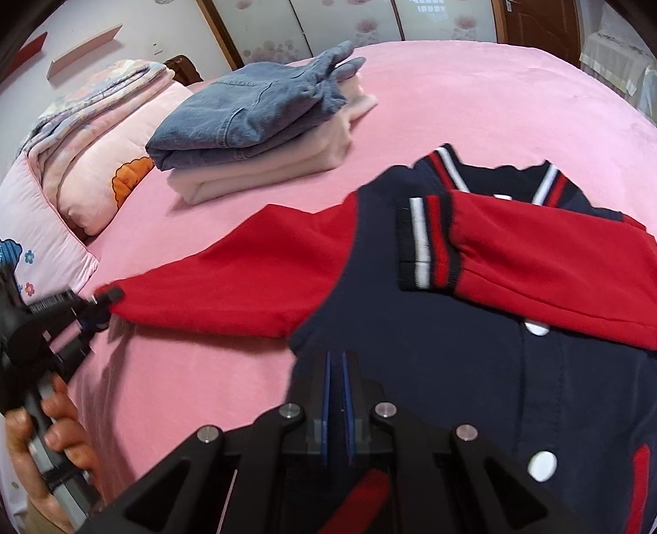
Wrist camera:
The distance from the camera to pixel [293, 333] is 162 millimetres.
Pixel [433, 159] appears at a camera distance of 196 millimetres.
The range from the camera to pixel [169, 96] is 629 millimetres.
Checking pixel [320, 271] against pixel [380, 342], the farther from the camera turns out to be pixel [320, 271].
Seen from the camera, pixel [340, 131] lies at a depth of 289 millimetres.
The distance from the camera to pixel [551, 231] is 136 millimetres.
